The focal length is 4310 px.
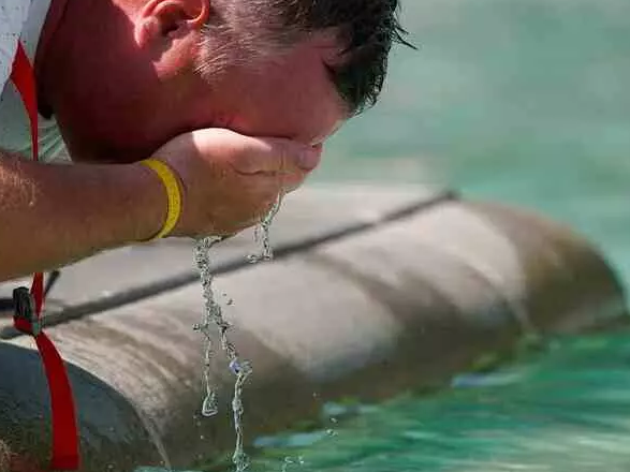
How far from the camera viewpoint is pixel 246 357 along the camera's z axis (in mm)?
8399

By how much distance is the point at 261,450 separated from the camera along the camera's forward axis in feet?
26.0

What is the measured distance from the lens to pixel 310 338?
8916 mm

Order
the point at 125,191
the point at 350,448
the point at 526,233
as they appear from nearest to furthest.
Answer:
the point at 125,191 → the point at 350,448 → the point at 526,233

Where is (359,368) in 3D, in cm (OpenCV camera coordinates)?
(9, 28, 899)

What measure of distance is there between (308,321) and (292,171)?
2739 millimetres

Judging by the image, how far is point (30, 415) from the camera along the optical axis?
6825 mm

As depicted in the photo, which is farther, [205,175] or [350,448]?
[350,448]

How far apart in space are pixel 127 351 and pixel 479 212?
383cm

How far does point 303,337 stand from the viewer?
29.1 ft

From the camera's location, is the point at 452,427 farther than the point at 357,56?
Yes

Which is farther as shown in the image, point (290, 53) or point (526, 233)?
point (526, 233)

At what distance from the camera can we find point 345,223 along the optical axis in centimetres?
1086

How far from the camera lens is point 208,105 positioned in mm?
6333

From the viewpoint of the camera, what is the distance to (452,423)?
8.75m

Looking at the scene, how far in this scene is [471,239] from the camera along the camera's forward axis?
11123mm

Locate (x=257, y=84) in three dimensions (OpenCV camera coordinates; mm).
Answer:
(-84, -221, 6268)

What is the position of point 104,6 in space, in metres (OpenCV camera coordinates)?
(-0.31, -0.34, 6.35)

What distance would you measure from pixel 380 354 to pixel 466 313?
91cm

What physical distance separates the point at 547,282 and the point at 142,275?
2.09 meters

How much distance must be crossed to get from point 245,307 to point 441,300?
1140 millimetres

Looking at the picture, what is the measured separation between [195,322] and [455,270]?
2016mm

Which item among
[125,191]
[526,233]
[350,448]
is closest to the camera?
[125,191]
